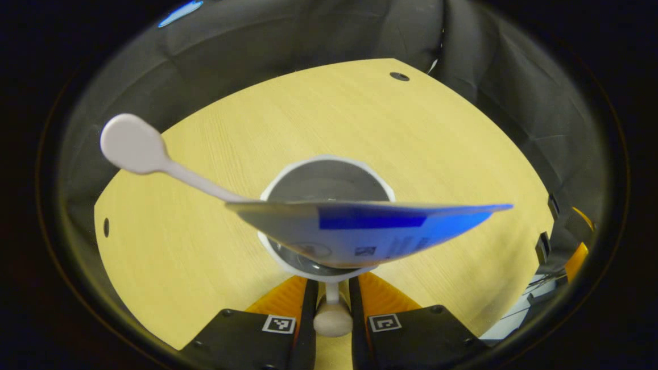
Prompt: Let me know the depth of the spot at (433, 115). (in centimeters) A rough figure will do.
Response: The distance from the camera to the spot at (433, 115) is 32 cm.

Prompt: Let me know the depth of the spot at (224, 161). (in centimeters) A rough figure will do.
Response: The distance from the camera to the spot at (224, 161) is 25 cm.

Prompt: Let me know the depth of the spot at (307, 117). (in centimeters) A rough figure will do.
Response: The distance from the camera to the spot at (307, 117) is 29 cm.

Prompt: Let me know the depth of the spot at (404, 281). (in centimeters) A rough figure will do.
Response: The distance from the camera to the spot at (404, 281) is 18 cm.

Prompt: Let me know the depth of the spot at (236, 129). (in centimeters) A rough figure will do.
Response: The distance from the camera to the spot at (236, 129) is 28 cm.

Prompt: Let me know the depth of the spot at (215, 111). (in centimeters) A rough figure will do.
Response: The distance from the camera to the spot at (215, 111) is 31 cm.

